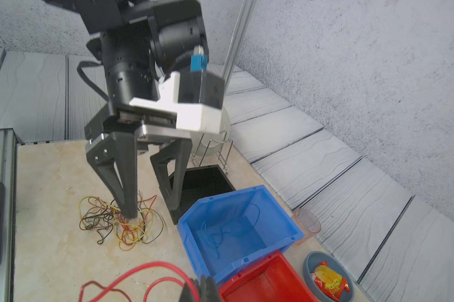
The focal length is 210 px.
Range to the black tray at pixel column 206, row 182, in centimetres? 62.8
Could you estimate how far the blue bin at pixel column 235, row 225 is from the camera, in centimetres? 55.9
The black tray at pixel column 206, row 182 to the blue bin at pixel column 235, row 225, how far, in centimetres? 14.5
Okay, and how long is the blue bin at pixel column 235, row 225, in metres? 0.246
